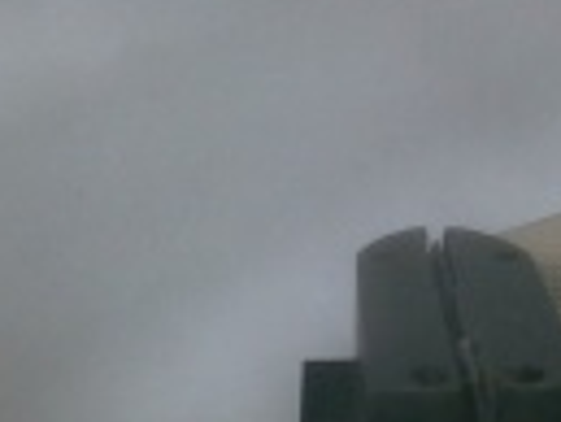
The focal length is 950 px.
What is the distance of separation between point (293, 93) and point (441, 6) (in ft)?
0.100

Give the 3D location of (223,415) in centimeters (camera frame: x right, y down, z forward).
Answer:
(-0.7, 2.5, 11.7)

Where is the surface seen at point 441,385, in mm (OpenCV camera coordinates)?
(14, 15, 78)

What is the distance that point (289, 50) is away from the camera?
164mm

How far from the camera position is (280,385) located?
0.117 metres

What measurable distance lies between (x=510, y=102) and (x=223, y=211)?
4.8 centimetres

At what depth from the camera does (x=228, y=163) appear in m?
0.150

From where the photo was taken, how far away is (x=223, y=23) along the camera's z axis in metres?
0.170

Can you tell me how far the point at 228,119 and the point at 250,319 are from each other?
4.3cm

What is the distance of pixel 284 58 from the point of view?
0.536ft

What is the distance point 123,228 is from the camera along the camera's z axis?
0.143 metres

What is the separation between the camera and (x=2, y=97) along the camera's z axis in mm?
172

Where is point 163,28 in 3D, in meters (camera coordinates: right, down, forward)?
(-0.020, -0.032, 0.172)

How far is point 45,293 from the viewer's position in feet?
0.451

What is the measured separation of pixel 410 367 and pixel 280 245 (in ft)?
0.184

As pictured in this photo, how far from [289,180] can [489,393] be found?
0.239ft

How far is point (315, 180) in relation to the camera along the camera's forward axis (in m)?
0.144
